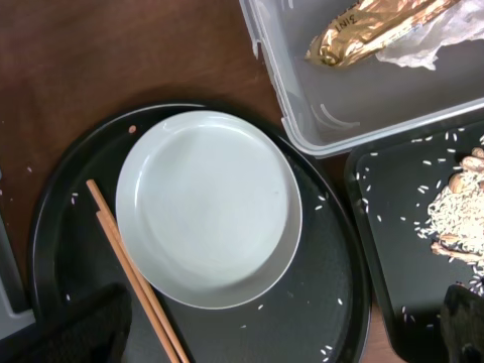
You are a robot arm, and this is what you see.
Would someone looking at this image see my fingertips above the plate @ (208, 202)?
no

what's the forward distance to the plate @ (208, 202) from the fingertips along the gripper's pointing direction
around 21.2 cm

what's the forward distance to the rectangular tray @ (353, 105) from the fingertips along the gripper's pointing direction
around 22.0 cm

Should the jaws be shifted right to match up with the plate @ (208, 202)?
no

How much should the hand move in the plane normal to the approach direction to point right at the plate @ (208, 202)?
left 7.7 cm; down 8.2 cm

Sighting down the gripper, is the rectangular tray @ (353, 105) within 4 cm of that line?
no

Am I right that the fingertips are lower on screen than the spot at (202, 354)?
no

